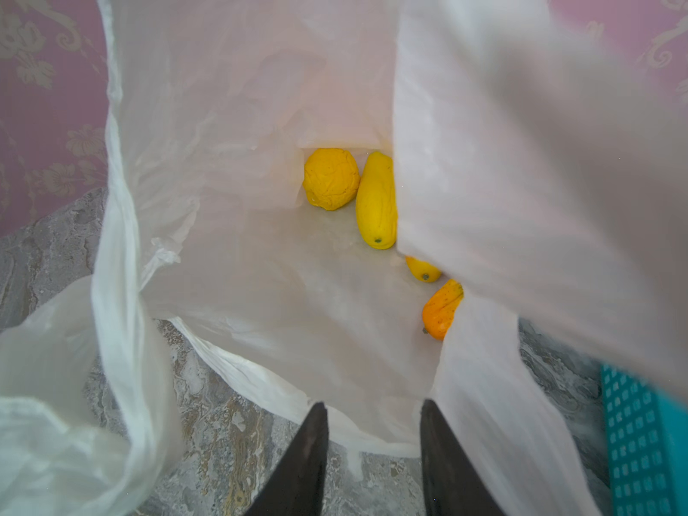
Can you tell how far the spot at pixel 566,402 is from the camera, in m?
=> 0.238
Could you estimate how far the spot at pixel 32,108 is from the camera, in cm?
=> 39.5
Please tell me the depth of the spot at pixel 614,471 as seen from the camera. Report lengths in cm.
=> 19.5
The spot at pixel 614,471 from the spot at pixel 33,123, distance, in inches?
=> 27.3
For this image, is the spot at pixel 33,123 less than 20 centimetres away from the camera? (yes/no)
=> no
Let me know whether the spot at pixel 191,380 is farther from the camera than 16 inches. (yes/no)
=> no
